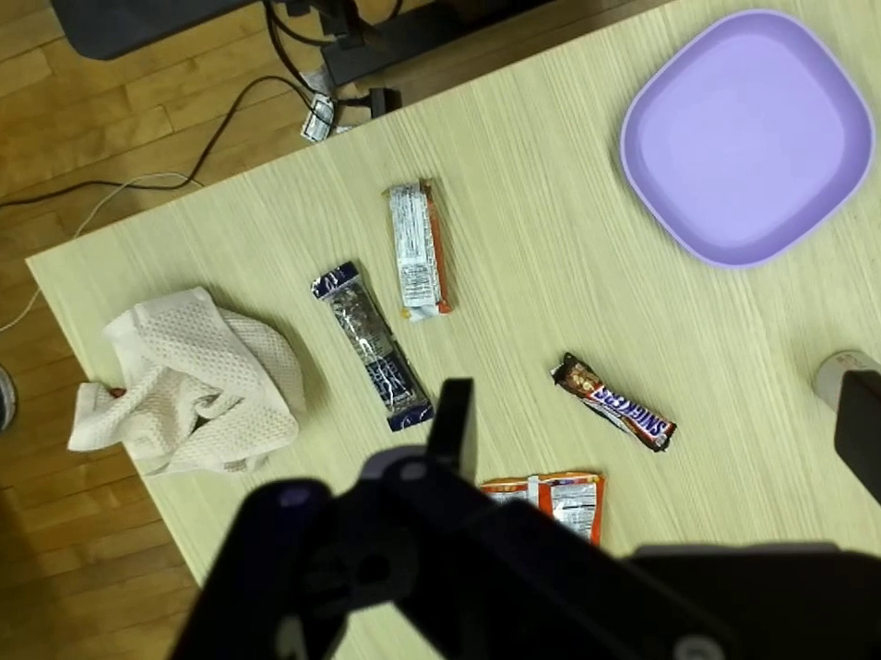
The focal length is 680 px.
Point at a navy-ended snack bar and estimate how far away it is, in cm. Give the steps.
Pixel: (373, 346)
Edge pixels: (330, 271), (414, 424)
Apparent span = √((414 - 330)² + (424 - 271)²) = 175 px
Physical span ≈ 16.4 cm
Depth = focal length · physical span / apparent span = 680 · 16.4 / 175 = 63.7 cm
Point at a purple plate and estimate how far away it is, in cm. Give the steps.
Pixel: (750, 137)
Edge pixels: (676, 53), (817, 225)
Apparent span = √((817 - 676)² + (225 - 53)²) = 222 px
Physical span ≈ 18.7 cm
Depth = focal length · physical span / apparent span = 680 · 18.7 / 222 = 57.3 cm
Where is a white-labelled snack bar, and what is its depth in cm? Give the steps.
Pixel: (415, 248)
Edge pixels: (407, 183), (429, 317)
Apparent span = √((429 - 407)² + (317 - 183)²) = 136 px
Physical span ≈ 11.9 cm
Depth = focal length · physical span / apparent span = 680 · 11.9 / 136 = 59.5 cm
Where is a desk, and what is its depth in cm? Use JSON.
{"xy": [534, 229], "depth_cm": 60.9}
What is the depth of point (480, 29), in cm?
117.6
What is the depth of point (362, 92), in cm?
126.7
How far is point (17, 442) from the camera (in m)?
1.59
